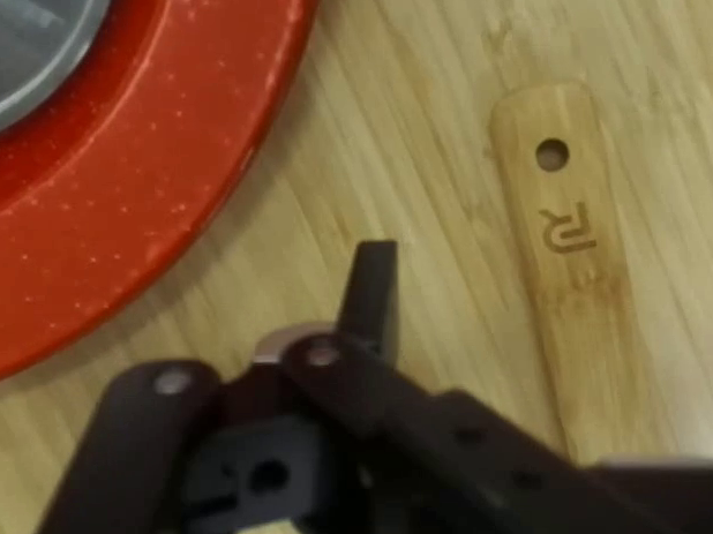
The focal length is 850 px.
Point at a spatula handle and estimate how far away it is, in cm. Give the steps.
Location: (576, 270)
Edges: (523, 284), (627, 260)
Size in the image = √((627 − 523)² + (284 − 260)²) = 107 px
Real size ≈ 2.6 cm
Depth = focal length × real size / size in the image = 850 × 2.6 / 107 = 20.7 cm
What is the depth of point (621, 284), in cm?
20.9
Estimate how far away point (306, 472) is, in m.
0.12
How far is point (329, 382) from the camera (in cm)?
10.8
